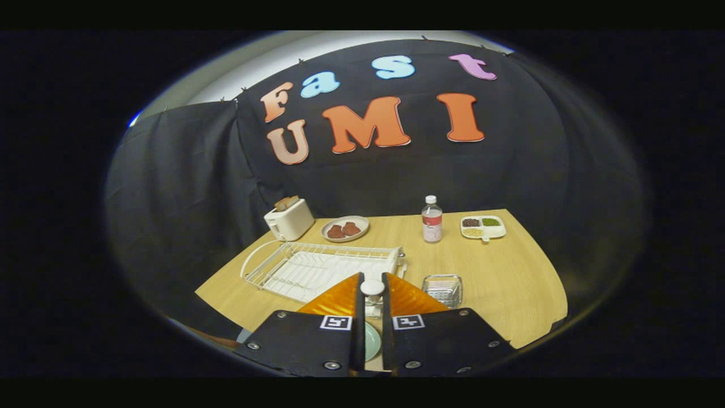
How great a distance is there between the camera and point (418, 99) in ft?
1.522

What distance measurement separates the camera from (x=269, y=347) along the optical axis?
0.049 m

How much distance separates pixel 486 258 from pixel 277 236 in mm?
786

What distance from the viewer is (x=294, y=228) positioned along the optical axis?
2.088ft

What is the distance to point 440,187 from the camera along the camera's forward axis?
0.620 meters

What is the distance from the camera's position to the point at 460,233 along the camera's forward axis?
0.489 meters

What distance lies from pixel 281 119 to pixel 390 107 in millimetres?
595

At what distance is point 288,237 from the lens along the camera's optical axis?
628 mm

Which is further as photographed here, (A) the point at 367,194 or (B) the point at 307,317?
(A) the point at 367,194

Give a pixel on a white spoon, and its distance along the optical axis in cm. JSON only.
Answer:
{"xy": [372, 288], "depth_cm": 11.2}

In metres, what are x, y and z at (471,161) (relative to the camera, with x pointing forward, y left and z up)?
(0.514, -0.498, 0.291)

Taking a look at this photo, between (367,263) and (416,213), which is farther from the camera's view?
(416,213)

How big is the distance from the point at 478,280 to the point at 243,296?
696mm

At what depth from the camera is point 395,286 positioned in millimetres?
114

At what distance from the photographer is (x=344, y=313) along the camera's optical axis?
8.6cm

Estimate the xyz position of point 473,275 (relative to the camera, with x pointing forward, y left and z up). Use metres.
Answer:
(0.329, -0.313, -0.124)

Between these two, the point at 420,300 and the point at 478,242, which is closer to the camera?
the point at 420,300

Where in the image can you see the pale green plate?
[371,340]

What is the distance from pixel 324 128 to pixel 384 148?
31.1cm
